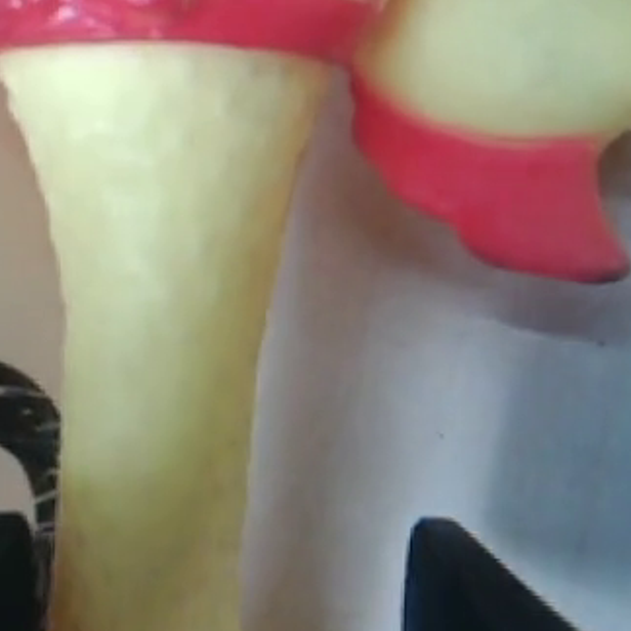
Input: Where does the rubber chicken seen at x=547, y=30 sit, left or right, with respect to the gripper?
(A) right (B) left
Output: A
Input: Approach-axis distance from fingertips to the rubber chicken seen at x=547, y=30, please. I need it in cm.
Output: 1.8 cm
